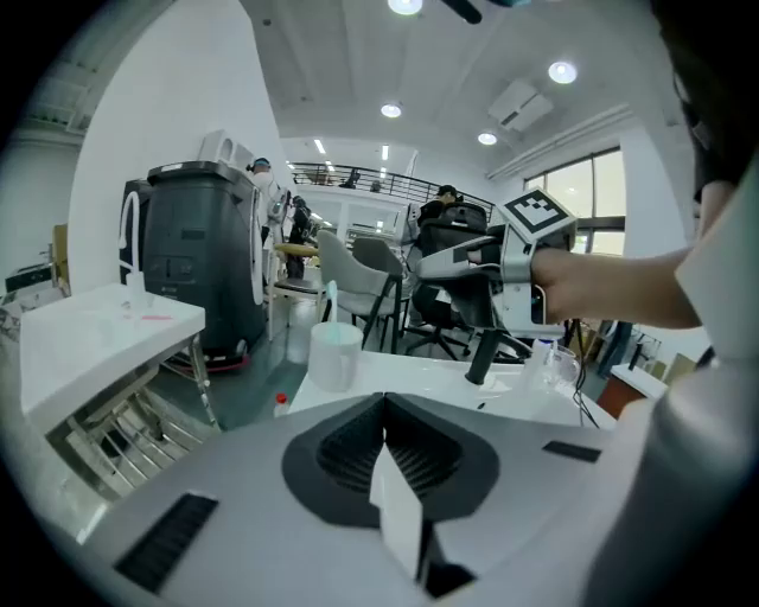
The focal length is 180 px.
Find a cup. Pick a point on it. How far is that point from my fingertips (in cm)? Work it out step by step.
Where the fingertips would meet: pixel (392, 386), depth ≈ 11.0 cm
Cup: pixel (335, 353), depth ≈ 24.4 cm
Ahead = object depth - fingertip depth = 24.4 - 11.0 = 13.4 cm
Right of the fingertips ≈ -7.2 cm
Down from the fingertips ≈ 1.7 cm
Total distance = √(ahead² + right² + down²) = √(13.4² + (-7.2)² + 1.7²) = 15.3 cm
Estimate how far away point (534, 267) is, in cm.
13.7
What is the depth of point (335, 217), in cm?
566.5
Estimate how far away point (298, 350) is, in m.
1.15
